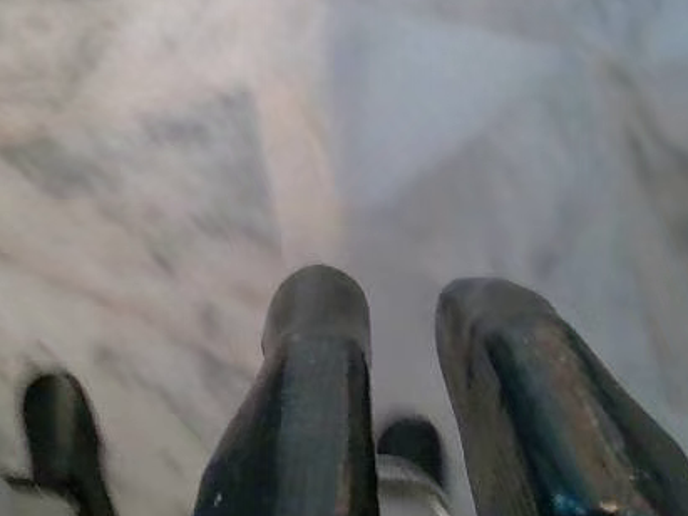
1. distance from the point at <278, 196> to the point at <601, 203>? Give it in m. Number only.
0.306
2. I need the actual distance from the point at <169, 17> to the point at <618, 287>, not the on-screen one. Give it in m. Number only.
0.516
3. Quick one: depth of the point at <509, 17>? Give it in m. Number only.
0.655
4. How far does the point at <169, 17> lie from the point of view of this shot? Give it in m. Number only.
0.691
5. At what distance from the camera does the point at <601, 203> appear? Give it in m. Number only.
0.632
